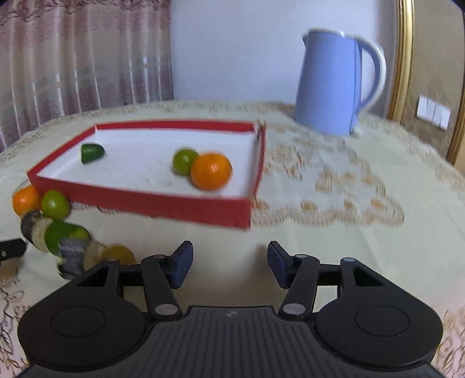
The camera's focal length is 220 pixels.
the depth at the green round fruit near <183, 159>? A rough figure will do. Approximately 24 cm.
Edge to edge, how wide is the small orange near <212, 169>? A rough figure will do. Approximately 4 cm.
Tell me the distance from the camera to the blue kettle near <328, 105>. A rough figure will do. Approximately 39 cm.
